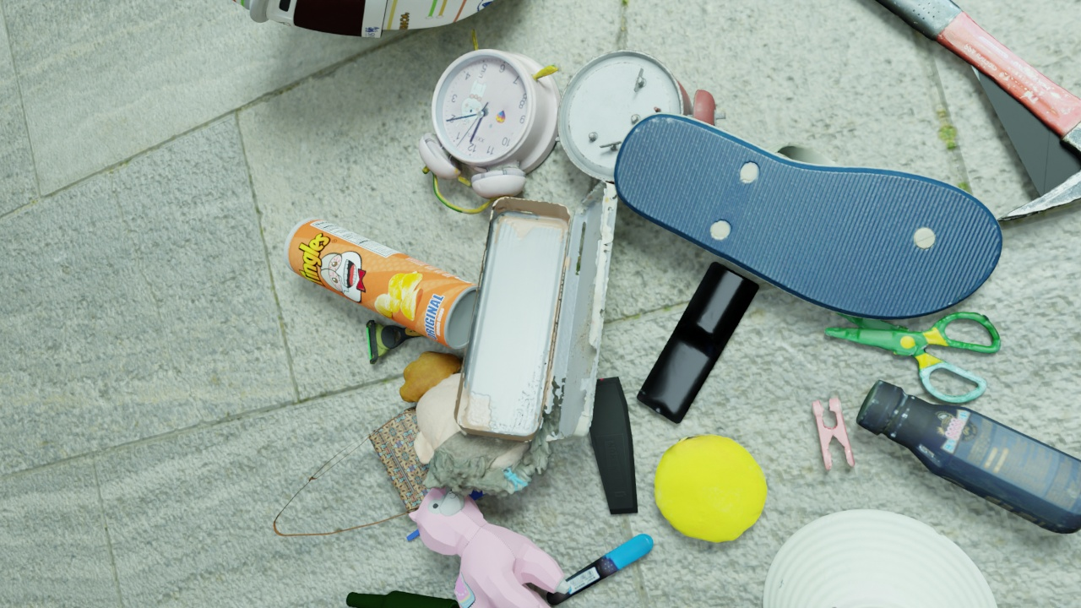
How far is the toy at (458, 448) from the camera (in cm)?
71.6
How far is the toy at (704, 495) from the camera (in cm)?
65.7
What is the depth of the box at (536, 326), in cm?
64.7
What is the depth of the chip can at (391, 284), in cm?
75.0
